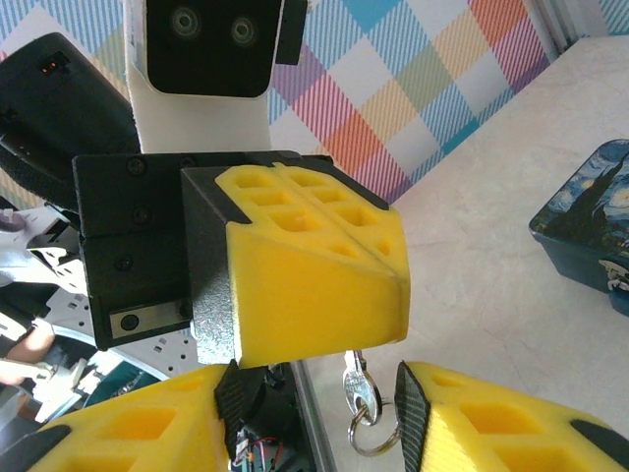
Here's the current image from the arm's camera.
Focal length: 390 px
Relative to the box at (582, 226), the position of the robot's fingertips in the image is lower.
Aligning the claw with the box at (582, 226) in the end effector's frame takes 0.241 metres to the right and 0.070 metres down.
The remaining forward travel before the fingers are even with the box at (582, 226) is 0.245 metres.
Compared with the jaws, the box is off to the right.
